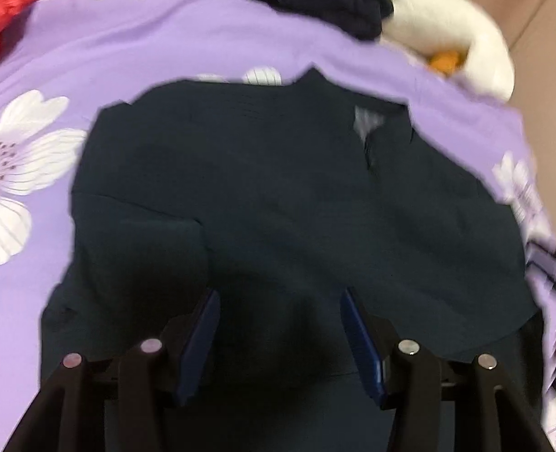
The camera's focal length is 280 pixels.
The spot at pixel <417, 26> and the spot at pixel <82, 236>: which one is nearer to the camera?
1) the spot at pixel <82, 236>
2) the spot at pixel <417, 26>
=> 1) the spot at pixel <82, 236>
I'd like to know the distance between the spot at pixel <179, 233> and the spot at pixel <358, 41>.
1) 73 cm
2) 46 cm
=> 2) 46 cm
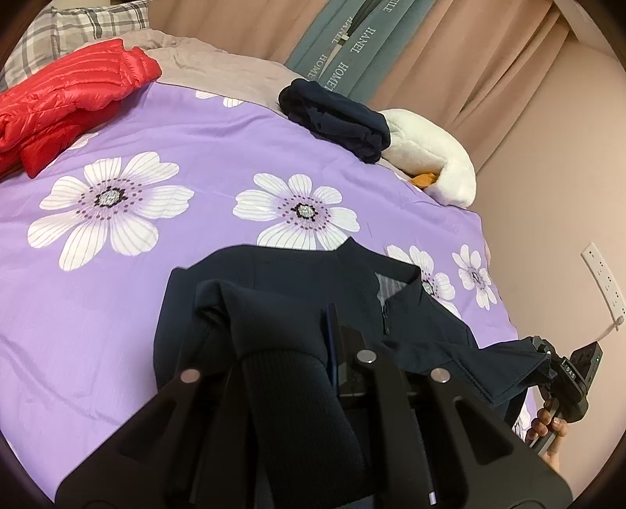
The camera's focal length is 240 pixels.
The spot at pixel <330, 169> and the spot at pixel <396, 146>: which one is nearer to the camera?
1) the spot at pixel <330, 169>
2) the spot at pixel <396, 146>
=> 1) the spot at pixel <330, 169>
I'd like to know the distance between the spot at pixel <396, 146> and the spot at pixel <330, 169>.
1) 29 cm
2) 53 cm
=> 1) 29 cm
